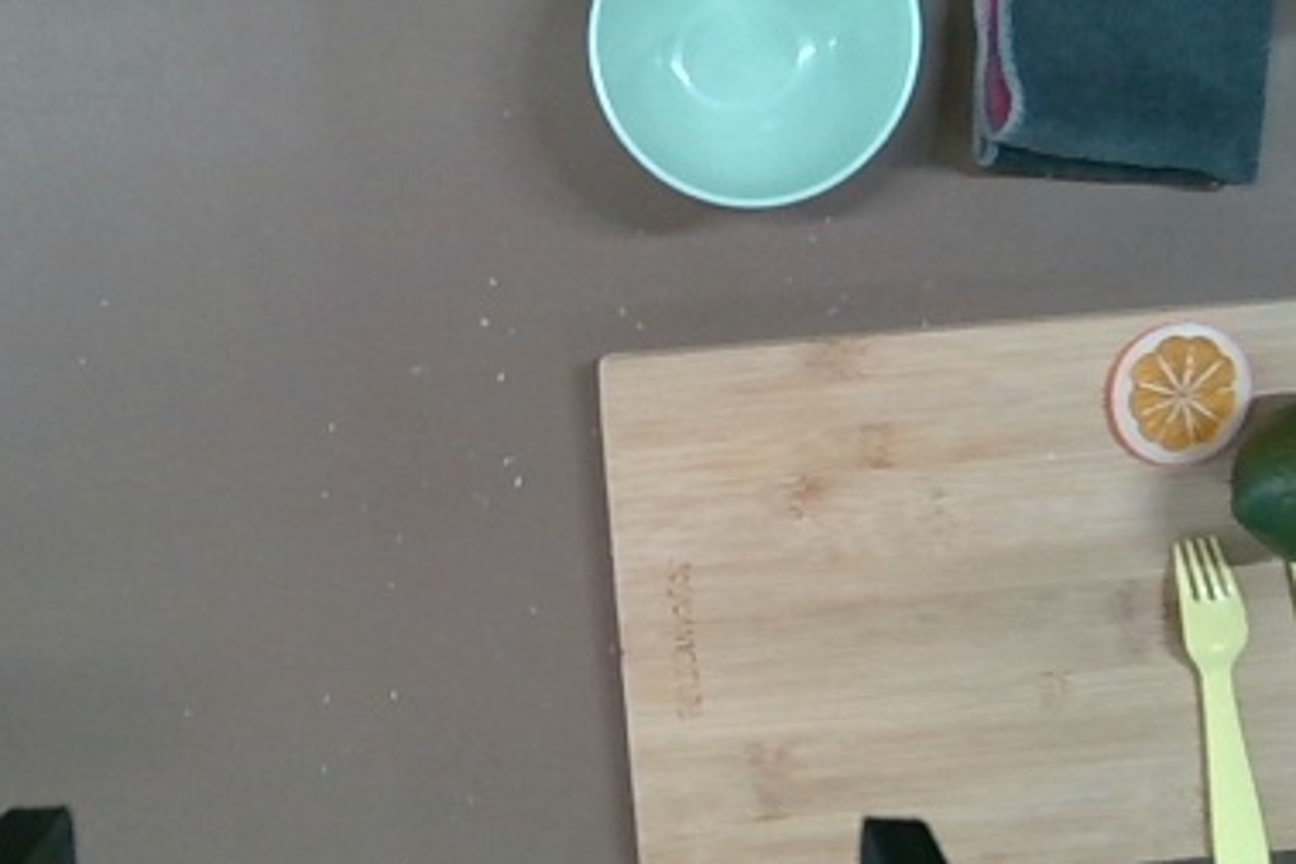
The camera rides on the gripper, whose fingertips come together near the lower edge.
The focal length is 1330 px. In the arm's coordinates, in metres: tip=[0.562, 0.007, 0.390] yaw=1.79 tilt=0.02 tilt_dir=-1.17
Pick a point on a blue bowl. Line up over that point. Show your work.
Blue bowl: at (752, 15)
Going straight down, the gripper lands at: (554, 397)
Gap right in the picture ≈ 0.079 m
Gap up in the picture ≈ 0.149 m
Picture right, in the arm's axes = (cos(yaw), sin(yaw)) = (cos(1.79), sin(1.79)) = (-0.217, 0.976)
Picture up, in the arm's axes = (-sin(yaw), cos(yaw)) = (-0.976, -0.217)
Move = gap right × picture right + gap up × picture up = 0.079 × (-0.217, 0.976) + 0.149 × (-0.976, -0.217) = (-0.163, 0.045) m
Target = tip + move = (0.562, 0.007) + (-0.163, 0.045) = (0.399, 0.052) m
Distance to move = √((-0.163)² + 0.045²) = 0.169 m
Lined up to begin with (within 0.02 m)? 0.169 ≥ 0.02, so no
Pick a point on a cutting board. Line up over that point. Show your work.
Cutting board: at (889, 546)
Going straight down, the gripper lands at: (554, 397)
Gap right in the picture ≈ 0.137 m
Gap up in the picture ≈ -0.062 m
Picture right, in the arm's axes = (cos(yaw), sin(yaw)) = (cos(1.79), sin(1.79)) = (-0.217, 0.976)
Picture up, in the arm's axes = (-sin(yaw), cos(yaw)) = (-0.976, -0.217)
Move = gap right × picture right + gap up × picture up = 0.137 × (-0.217, 0.976) + (-0.062) × (-0.976, -0.217) = (0.031, 0.147) m
Target = tip + move = (0.562, 0.007) + (0.031, 0.147) = (0.593, 0.154) m
Distance to move = √(0.031² + 0.147²) = 0.150 m
Lined up to begin with (within 0.02 m)? 0.150 ≥ 0.02, so no
